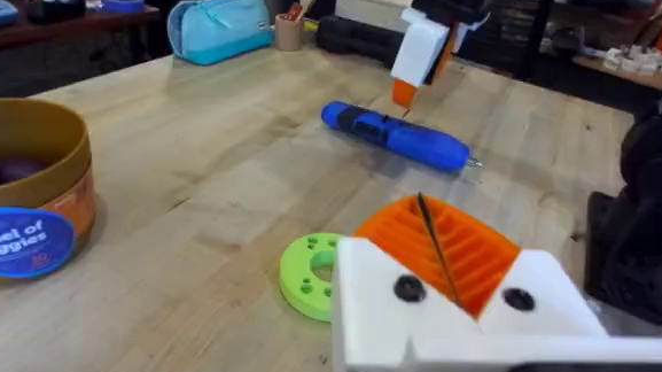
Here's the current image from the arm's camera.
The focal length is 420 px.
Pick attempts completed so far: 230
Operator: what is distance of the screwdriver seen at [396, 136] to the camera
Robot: It's about 555 mm away.
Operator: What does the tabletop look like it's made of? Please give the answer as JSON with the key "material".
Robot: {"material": "wood"}
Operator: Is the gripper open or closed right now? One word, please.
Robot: Open
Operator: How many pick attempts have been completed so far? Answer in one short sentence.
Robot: So far, 230 pick attempts have been completed.
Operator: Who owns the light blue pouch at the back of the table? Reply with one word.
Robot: Unknown
